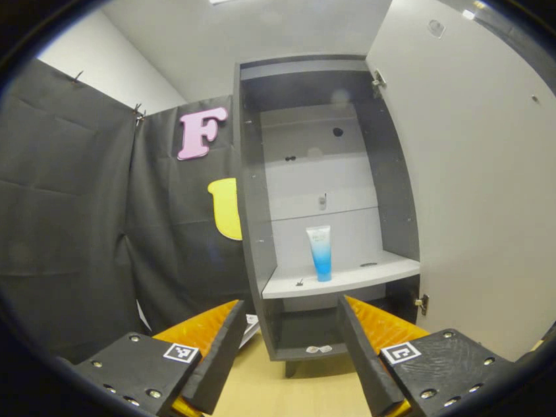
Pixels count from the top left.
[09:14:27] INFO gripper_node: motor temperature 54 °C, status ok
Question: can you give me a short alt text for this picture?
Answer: robot gripper facing an open cabinet

Question: how far away is the blue-and-white tube at (319, 251) from the camera in this shot
Answer: 464 millimeters.

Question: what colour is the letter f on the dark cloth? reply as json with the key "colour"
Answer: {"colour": "pink"}

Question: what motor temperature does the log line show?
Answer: 54 °c

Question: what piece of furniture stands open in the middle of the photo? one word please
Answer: cabinet

Question: Which has the lower depth value, point (175, 287) or point (327, 111)?
Answer: Point (327, 111).

